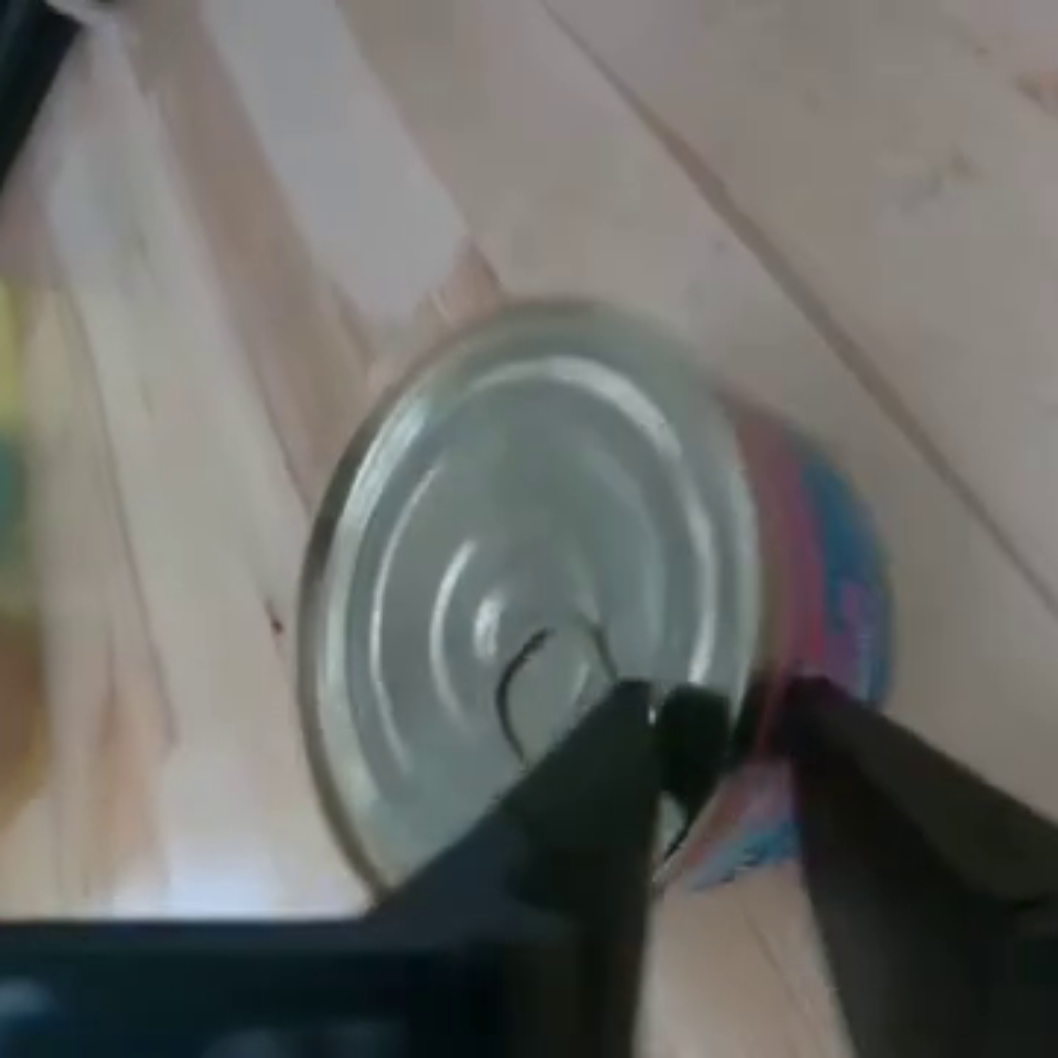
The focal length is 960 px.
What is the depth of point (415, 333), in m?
0.220
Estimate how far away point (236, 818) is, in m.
0.237
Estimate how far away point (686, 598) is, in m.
0.110
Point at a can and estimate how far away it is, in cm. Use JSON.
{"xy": [592, 530], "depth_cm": 12.0}
